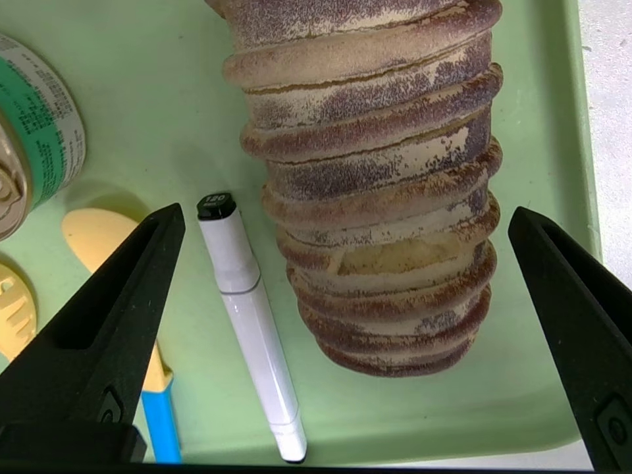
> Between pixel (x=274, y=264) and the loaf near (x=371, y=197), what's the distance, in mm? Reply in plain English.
The distance is about 87 millimetres.
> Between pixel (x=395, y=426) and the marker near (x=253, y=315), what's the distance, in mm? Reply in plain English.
The distance is about 100 millimetres.
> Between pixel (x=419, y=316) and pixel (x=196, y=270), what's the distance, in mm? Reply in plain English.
The distance is about 109 millimetres.
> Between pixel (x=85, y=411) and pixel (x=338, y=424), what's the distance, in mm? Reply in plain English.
The distance is about 177 millimetres.
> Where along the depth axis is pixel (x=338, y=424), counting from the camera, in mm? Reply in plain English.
Estimated at 225 millimetres.
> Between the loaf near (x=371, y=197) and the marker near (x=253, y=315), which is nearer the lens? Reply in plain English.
The loaf is the nearer one.
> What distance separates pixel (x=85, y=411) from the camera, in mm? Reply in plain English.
Depth: 70 millimetres.
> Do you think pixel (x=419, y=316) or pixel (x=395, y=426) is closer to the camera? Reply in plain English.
It looks like pixel (x=419, y=316) is nearer.
